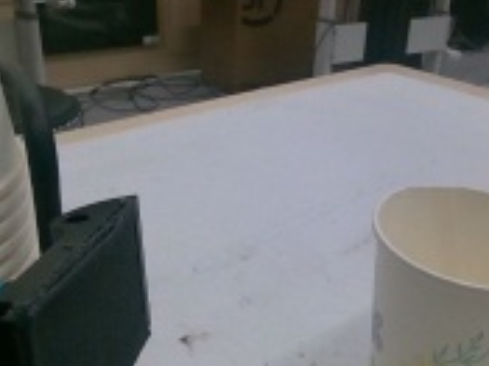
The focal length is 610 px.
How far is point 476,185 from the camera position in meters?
0.430

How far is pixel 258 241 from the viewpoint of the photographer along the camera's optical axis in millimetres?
350

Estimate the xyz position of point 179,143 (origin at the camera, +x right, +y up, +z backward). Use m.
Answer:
(-0.048, 0.030, -0.488)

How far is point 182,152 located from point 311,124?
13.1 cm

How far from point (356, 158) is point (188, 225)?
0.167 m

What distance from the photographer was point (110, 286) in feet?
0.293

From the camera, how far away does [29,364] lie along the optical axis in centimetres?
6.9

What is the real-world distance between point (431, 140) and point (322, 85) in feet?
0.582

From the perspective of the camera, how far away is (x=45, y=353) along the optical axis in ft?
0.234

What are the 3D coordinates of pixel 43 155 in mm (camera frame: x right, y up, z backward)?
(-49, 7, -156)

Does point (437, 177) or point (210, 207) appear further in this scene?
point (437, 177)

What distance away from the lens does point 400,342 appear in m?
0.197

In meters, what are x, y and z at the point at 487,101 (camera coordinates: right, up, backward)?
(0.261, 0.087, -0.630)

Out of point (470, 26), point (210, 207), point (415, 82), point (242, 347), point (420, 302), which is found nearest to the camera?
point (420, 302)

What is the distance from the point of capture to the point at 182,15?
2882mm

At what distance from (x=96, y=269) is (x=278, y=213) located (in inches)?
11.81

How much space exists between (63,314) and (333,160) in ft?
1.323

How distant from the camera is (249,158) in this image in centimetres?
46.5

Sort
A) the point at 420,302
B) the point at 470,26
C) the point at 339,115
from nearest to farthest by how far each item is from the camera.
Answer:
the point at 420,302 < the point at 339,115 < the point at 470,26

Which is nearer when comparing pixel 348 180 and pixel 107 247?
pixel 107 247

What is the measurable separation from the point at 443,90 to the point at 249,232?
0.396 meters

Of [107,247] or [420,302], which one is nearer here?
[107,247]

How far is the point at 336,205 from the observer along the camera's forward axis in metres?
0.396
